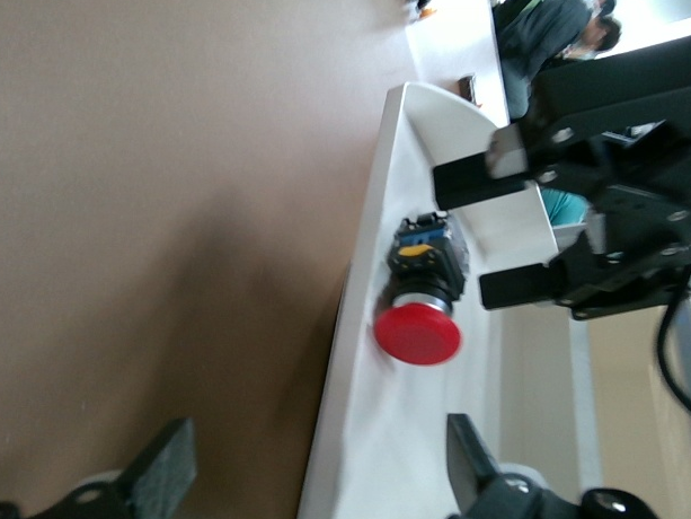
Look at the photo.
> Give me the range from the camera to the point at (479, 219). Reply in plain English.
It's 355 millimeters away.
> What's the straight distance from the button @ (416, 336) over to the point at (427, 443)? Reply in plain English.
Estimated: 90 millimeters.
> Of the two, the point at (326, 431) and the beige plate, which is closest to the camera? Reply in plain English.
This photo doesn't show any beige plate.
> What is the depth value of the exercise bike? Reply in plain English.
There isn't an exercise bike in this view.
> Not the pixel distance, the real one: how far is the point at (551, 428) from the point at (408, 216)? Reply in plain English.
Around 198 millimeters, point to point.
